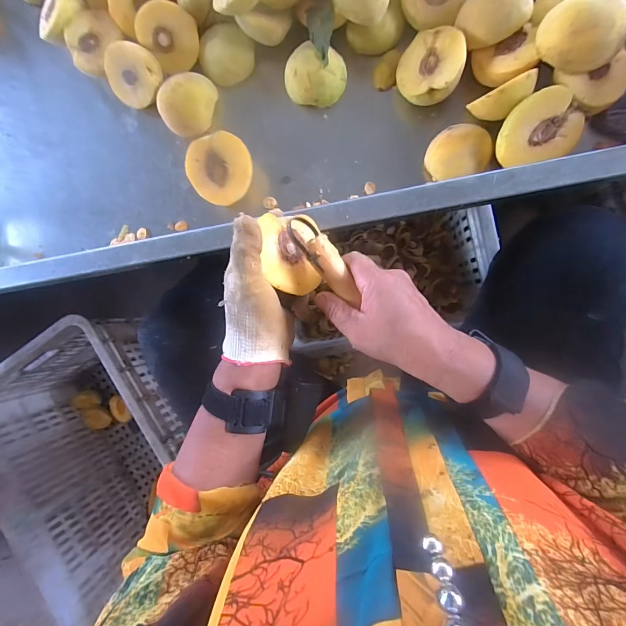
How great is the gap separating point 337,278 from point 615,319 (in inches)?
10.66

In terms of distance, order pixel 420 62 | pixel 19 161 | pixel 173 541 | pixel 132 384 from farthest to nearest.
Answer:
1. pixel 132 384
2. pixel 19 161
3. pixel 420 62
4. pixel 173 541

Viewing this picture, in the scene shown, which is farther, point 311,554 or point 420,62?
point 420,62

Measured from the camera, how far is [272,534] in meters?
0.211

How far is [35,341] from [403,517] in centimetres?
65.8

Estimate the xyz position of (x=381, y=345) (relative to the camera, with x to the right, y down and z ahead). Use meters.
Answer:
(0.051, 0.024, 0.254)

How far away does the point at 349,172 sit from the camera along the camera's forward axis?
0.394 metres

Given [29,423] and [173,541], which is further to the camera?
[29,423]

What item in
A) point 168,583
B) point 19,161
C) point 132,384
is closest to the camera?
point 168,583

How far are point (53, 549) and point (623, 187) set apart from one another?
113.2cm

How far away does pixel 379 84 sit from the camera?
0.379 m

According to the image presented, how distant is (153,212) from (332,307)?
285mm

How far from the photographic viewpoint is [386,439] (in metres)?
0.272

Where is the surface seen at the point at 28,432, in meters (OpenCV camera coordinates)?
(-0.603, 0.254, 0.730)

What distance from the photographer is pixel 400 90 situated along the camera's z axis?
0.361 m

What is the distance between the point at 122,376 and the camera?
0.586 meters

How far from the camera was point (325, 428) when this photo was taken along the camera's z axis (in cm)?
33.1

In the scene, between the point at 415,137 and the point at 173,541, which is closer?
the point at 173,541

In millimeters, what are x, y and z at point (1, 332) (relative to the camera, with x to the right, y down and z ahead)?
(-1017, 62, 1125)

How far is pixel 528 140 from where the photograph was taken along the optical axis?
32.6 centimetres

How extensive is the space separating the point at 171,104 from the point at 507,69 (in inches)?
13.70

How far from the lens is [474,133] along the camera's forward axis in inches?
13.39

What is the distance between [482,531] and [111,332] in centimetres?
66.2
